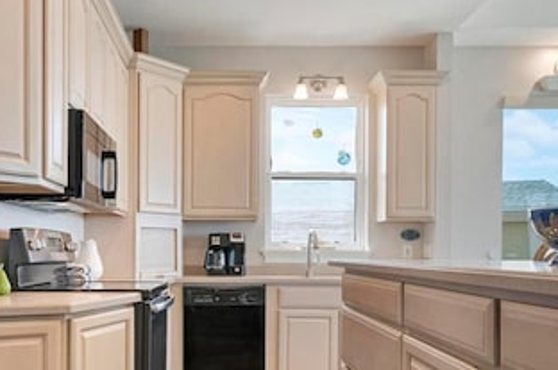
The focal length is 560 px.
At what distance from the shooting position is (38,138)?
2148 mm

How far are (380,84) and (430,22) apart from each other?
0.56 metres

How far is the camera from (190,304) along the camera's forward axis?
13.2 feet

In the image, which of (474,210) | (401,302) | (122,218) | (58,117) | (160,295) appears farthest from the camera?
(474,210)

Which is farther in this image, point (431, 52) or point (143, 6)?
point (431, 52)

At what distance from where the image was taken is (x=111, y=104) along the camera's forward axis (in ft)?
11.7

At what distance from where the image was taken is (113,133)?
3.63 metres

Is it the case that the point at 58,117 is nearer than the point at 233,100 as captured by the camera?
Yes

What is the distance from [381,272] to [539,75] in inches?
141

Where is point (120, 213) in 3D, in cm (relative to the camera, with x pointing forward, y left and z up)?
(381, 111, -20)

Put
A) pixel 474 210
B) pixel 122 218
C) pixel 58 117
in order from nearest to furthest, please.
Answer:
pixel 58 117
pixel 122 218
pixel 474 210

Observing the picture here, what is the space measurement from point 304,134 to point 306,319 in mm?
1645

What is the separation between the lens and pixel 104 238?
155 inches

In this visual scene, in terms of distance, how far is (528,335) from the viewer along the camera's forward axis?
1.11 metres

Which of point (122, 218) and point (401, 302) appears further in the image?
point (122, 218)

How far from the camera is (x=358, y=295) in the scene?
7.75 ft

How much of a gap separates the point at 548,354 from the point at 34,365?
1.55 meters

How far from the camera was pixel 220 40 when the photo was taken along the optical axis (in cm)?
469

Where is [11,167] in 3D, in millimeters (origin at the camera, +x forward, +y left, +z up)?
(2025, 1008, 67)

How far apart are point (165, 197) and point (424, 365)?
2.93 meters

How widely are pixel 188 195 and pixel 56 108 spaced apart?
2126 millimetres

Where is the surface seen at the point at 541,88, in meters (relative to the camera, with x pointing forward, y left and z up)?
(4.90, -2.09, 0.75)

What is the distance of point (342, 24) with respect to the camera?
4.46 metres
